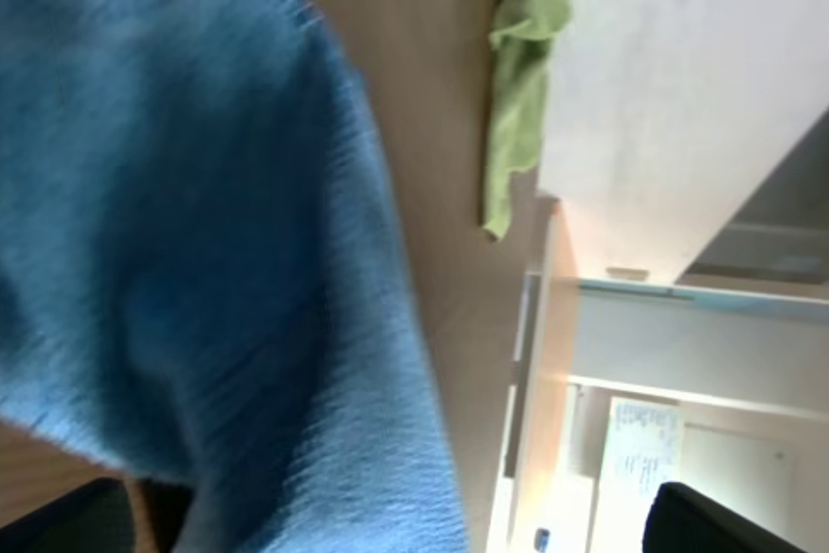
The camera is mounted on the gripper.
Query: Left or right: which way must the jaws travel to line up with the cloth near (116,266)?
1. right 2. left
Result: 2. left
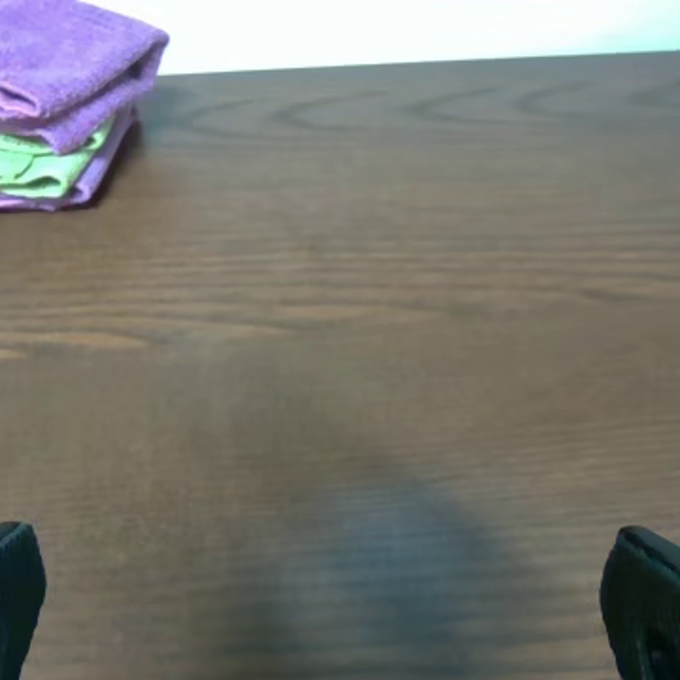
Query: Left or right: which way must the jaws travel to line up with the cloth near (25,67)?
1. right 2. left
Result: 2. left
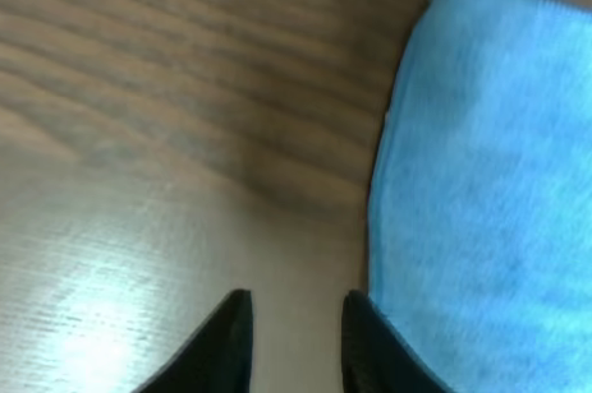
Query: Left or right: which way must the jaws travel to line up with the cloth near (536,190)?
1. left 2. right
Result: 2. right
